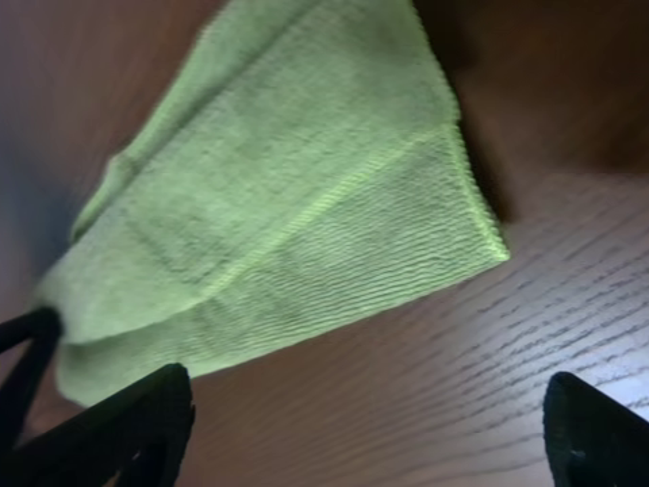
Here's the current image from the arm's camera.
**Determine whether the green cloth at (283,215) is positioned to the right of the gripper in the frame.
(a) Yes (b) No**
b

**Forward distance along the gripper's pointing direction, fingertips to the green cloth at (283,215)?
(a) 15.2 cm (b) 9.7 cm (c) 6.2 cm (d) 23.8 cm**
b

